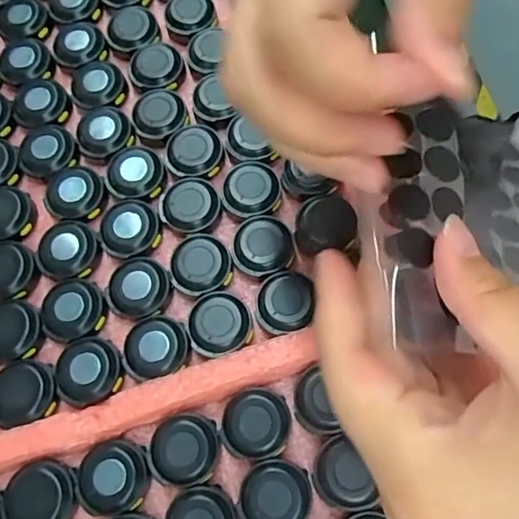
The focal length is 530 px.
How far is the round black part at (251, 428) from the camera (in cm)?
23.2
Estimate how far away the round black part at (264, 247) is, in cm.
26.0
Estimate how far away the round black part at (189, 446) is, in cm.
23.0
